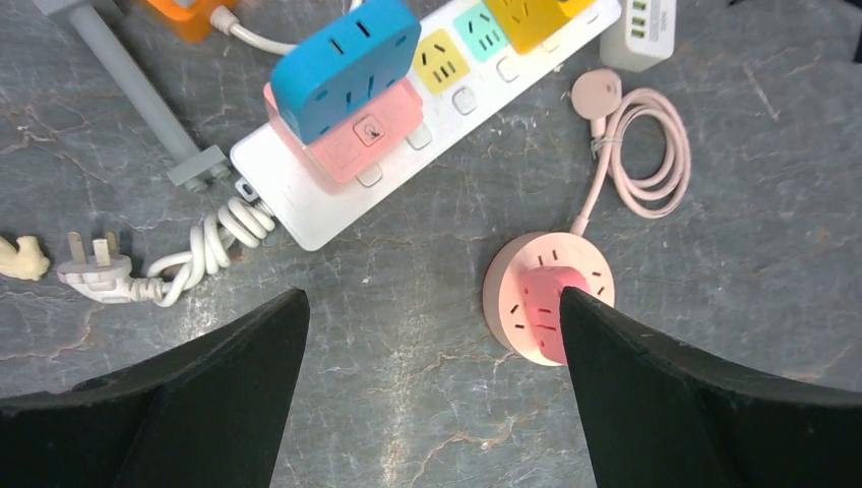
Q: Robot self-check: advance 70mm in gripper direction; still short of the round pink socket seen at (503,295)? Yes or no?
A: yes
Q: Measure how far the blue adapter seen at (346,63) is from the gripper's fingertips. Measure in mm.
A: 92
Q: Which side would I find the round pink socket seen at (503,295) on relative to my fingers, left or right?
A: right
